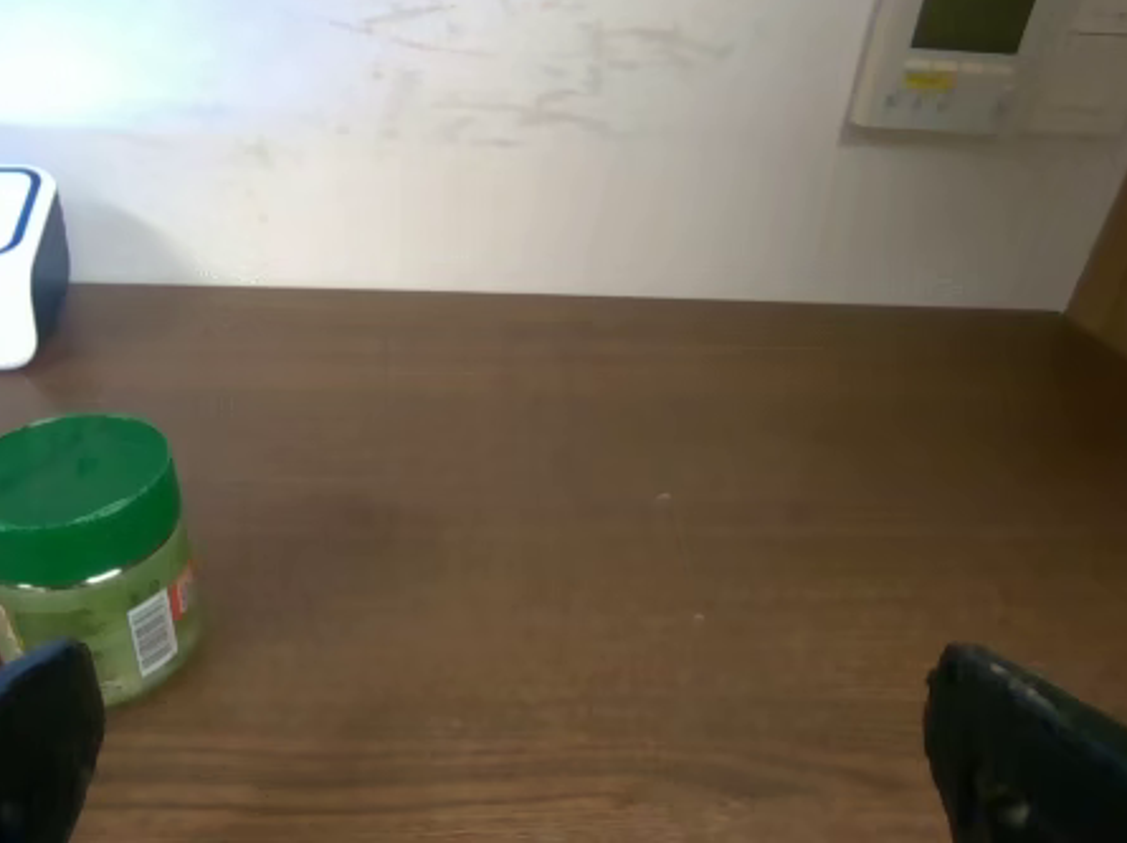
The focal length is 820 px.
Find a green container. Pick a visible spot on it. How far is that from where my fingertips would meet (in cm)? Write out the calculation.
Where the fingertips would meet: at (502, 685), depth ≈ 9.5 cm
Green container: at (74, 543), depth ≈ 24.7 cm
Forward = object depth - fingertip depth = 24.7 - 9.5 = 15.2 cm
Right of the fingertips ≈ -13.0 cm
Down from the fingertips ≈ 1.3 cm
Distance = sqrt(forward^2 + right^2 + down^2) = sqrt(15.2^2 + (-13.0)^2 + 1.3^2) = 20.0 cm
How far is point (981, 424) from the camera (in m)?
0.520
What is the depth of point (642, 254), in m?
0.642
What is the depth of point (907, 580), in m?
0.379
